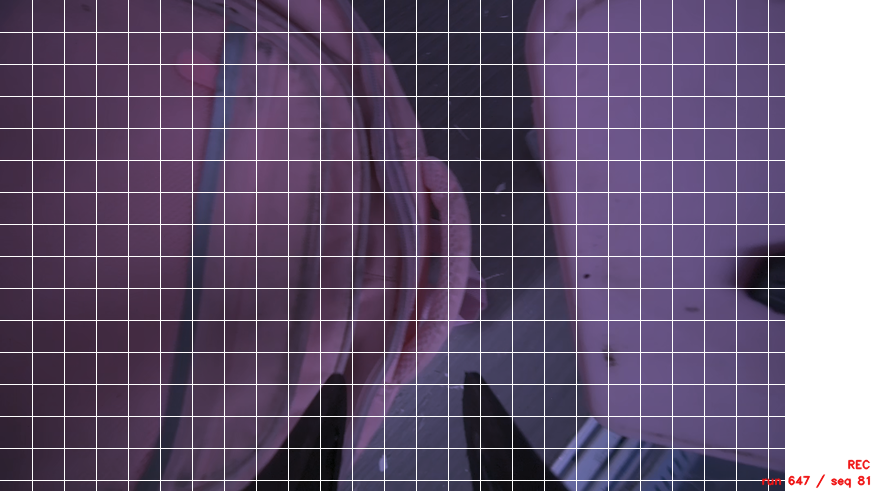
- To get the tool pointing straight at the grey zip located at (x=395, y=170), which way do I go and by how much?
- left: 0.1 cm, up: 5.0 cm
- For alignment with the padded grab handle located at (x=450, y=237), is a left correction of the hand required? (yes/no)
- no
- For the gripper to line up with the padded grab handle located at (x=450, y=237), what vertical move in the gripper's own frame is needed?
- up: 1.5 cm
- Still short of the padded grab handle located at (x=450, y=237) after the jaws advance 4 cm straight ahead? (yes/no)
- yes
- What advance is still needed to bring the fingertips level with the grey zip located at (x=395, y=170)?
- approximately 8.9 cm
